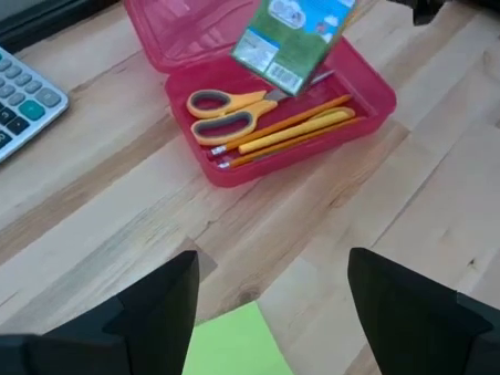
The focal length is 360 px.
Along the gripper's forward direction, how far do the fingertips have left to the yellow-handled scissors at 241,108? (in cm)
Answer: 31.0 cm ahead.
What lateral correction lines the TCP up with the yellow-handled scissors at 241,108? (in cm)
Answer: Estimate: 0.9 cm to the left.
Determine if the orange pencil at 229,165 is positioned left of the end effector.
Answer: yes
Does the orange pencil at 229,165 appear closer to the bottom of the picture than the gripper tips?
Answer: No.
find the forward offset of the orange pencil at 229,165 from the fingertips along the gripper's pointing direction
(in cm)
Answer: 25.7 cm forward.
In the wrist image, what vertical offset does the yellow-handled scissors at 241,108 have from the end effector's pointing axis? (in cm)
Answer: 1.8 cm up relative to the gripper axis.
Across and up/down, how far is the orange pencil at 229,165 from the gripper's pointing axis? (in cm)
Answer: It's 2.1 cm to the left and 3.2 cm down.
